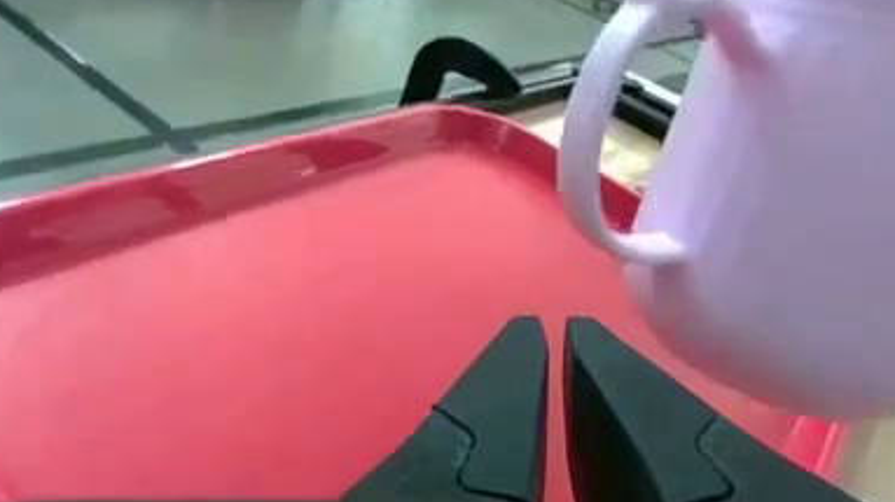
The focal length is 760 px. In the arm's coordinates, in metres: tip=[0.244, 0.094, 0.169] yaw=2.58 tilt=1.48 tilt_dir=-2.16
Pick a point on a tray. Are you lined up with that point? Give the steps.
Tray: at (185, 332)
Spot straight below the gripper: below the picture
Gap right in the picture ≈ -0.104 m
Gap up in the picture ≈ 0.192 m
Picture right, in the arm's axes = (cos(yaw), sin(yaw)) = (cos(2.58), sin(2.58)) = (-0.846, 0.533)
Picture up, in the arm's axes = (-sin(yaw), cos(yaw)) = (-0.533, -0.846)
Move = gap right × picture right + gap up × picture up = -0.104 × (-0.846, 0.533) + 0.192 × (-0.533, -0.846) = (-0.014, -0.218) m
Target = tip + move = (0.244, 0.094) + (-0.014, -0.218) = (0.230, -0.124) m
Length of the move = √((-0.014)² + (-0.218)²) = 0.218 m
Lined up (within 0.02 m)? 0.218 ≥ 0.02, so no
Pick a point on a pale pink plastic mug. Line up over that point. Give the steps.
Pale pink plastic mug: at (886, 103)
Spot straight below the gripper: below the picture
Gap right in the picture ≈ 0.058 m
Gap up in the picture ≈ 0.056 m
Picture right, in the arm's axes = (cos(yaw), sin(yaw)) = (cos(2.58), sin(2.58)) = (-0.846, 0.533)
Picture up, in the arm's axes = (-sin(yaw), cos(yaw)) = (-0.533, -0.846)
Move = gap right × picture right + gap up × picture up = 0.058 × (-0.846, 0.533) + 0.056 × (-0.533, -0.846) = (-0.079, -0.016) m
Target = tip + move = (0.244, 0.094) + (-0.079, -0.016) = (0.165, 0.078) m
Length of the move = √((-0.079)² + (-0.016)²) = 0.081 m
Lined up before the move (within 0.02 m)? 0.081 ≥ 0.02, so no
